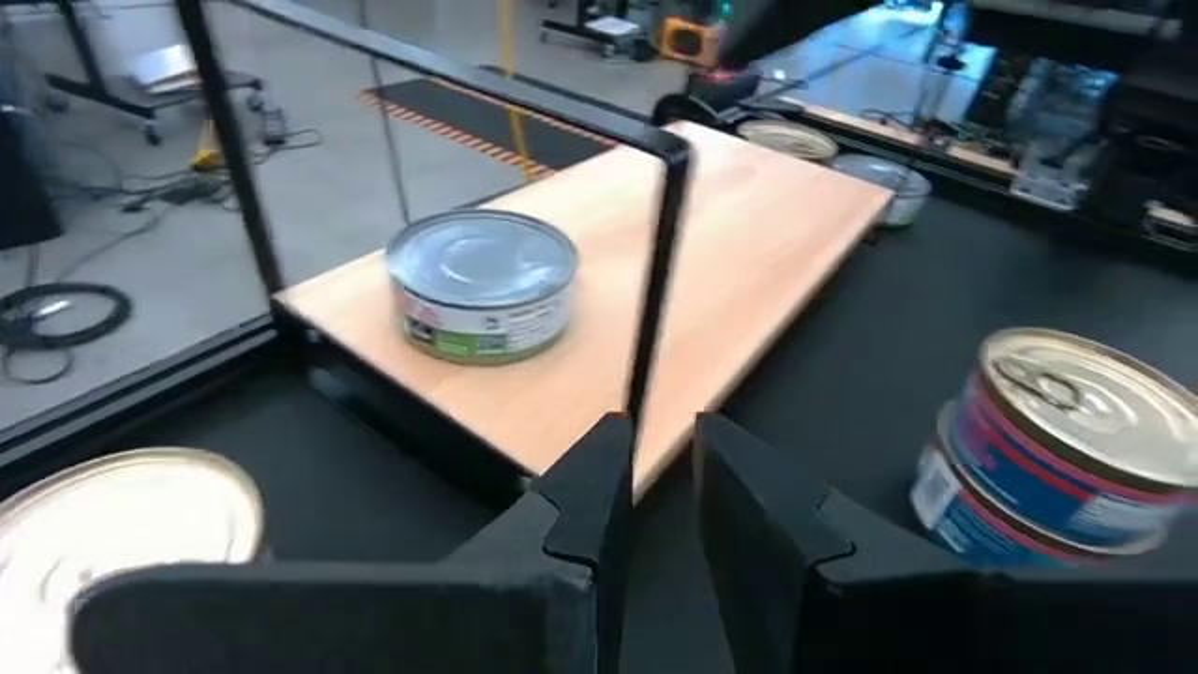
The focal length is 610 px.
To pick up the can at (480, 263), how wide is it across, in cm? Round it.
approximately 8cm
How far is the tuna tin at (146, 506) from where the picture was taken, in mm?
approximately 196mm
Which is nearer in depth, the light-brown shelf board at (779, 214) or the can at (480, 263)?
the can
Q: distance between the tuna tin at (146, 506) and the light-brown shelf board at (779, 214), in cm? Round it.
approximately 38cm
